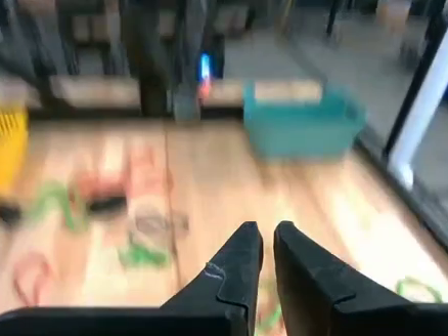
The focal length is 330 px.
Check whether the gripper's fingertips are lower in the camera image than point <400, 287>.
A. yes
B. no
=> B. no
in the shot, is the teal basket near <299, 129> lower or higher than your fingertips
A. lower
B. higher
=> B. higher
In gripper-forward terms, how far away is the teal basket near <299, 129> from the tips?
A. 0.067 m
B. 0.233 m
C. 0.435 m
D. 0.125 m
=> C. 0.435 m
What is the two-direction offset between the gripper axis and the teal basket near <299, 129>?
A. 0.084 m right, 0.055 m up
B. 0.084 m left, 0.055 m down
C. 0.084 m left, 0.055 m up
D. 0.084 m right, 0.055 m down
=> D. 0.084 m right, 0.055 m down
